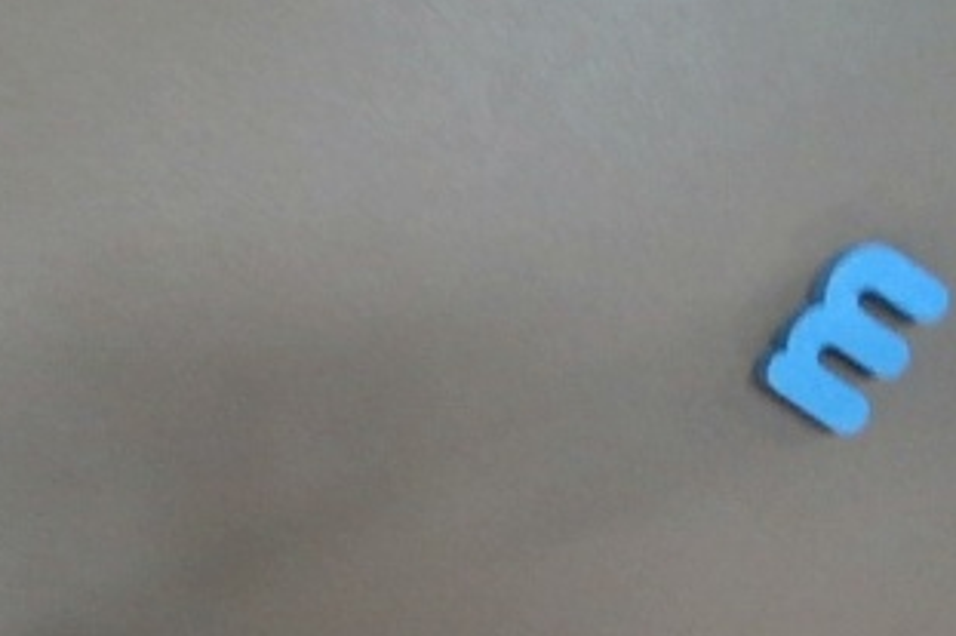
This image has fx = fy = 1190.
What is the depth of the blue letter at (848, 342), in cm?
23.8
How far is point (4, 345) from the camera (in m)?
0.245
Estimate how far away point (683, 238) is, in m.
0.244
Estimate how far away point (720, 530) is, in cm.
25.6
